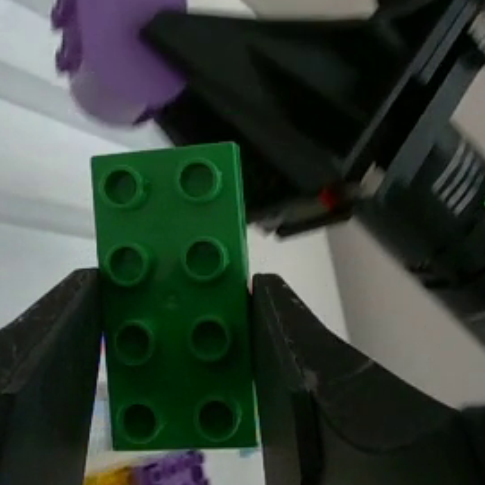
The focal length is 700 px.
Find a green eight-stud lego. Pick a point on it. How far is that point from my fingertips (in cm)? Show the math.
Where the fingertips would meet: pixel (187, 286), depth ~ 14.9 cm
Green eight-stud lego: pixel (172, 290), depth ~ 14.5 cm
Forward = object depth - fingertip depth = 14.5 - 14.9 = -0.4 cm
Right of the fingertips ~ -0.3 cm
Down from the fingertips ~ 0.0 cm
Straight-line distance = sqrt(forward**2 + right**2 + down**2) = sqrt((-0.4)**2 + (-0.3)**2 + 0.0**2) = 0.5 cm
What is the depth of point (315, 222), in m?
0.259
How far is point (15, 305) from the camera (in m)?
0.391
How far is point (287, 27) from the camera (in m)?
0.245
